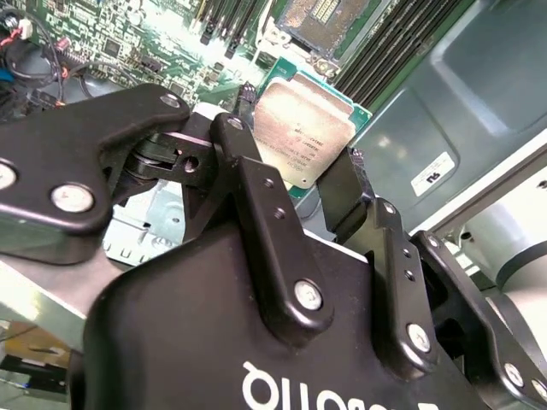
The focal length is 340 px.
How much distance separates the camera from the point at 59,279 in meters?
0.063

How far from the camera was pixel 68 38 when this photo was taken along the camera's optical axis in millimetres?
270

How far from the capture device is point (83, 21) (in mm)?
261

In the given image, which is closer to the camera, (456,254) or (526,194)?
(526,194)

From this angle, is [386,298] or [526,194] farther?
[526,194]

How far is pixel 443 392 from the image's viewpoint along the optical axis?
76 millimetres

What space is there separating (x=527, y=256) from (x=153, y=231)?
35.1 centimetres

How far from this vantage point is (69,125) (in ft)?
0.252

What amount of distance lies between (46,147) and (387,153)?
0.246 meters

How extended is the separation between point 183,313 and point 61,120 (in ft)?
0.173

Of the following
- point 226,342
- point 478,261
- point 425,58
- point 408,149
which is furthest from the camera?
point 478,261

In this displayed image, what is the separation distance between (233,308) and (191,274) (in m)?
0.011

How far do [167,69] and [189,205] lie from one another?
20.7 cm

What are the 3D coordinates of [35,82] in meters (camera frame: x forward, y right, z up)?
(0.277, -0.196, 0.101)

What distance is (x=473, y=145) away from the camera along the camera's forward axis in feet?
0.645

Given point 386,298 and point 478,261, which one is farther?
point 478,261

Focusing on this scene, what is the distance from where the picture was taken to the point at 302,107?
0.147 metres

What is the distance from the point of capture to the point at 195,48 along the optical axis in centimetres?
27.3

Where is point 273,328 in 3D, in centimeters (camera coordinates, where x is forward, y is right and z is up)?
(6.6, 0.0, -2.4)

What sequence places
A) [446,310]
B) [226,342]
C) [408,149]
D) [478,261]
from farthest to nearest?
[478,261] → [408,149] → [446,310] → [226,342]

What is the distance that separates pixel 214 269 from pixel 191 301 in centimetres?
1.0

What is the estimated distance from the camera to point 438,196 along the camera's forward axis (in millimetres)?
200

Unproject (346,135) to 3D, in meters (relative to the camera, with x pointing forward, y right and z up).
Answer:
(0.154, 0.034, 0.031)
